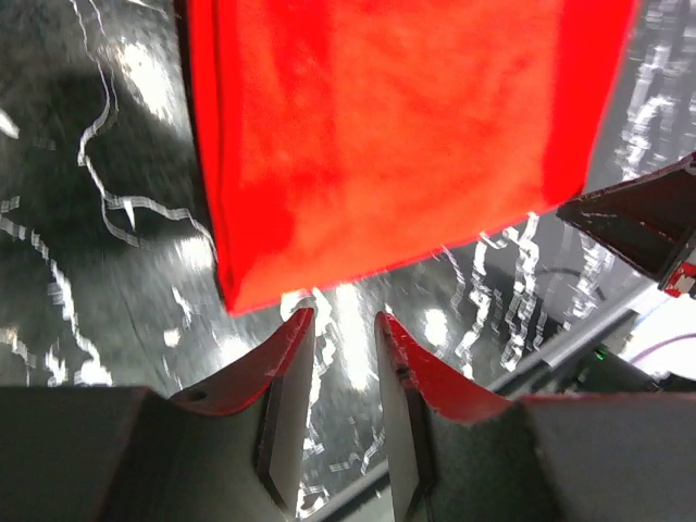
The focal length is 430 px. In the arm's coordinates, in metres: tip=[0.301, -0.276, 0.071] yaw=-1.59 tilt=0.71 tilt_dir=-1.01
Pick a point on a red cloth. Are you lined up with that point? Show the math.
Red cloth: at (375, 133)
Spot straight below the gripper: (280, 264)
Gap right in the image ≈ 0.048 m
Gap up in the image ≈ 0.051 m
Image right, in the arm's axes = (cos(yaw), sin(yaw)) = (cos(-1.59), sin(-1.59)) = (-0.019, -1.000)
Image up, in the arm's axes = (-sin(yaw), cos(yaw)) = (1.000, -0.019)
Move = gap right × image right + gap up × image up = 0.048 × (-0.019, -1.000) + 0.051 × (1.000, -0.019) = (0.050, -0.049) m
New position = tip + move = (0.301, -0.276) + (0.050, -0.049) = (0.351, -0.325) m
Distance to move = √(0.050² + (-0.049)²) = 0.070 m
Lined up (within 0.02 m)? 0.070 ≥ 0.02, so no
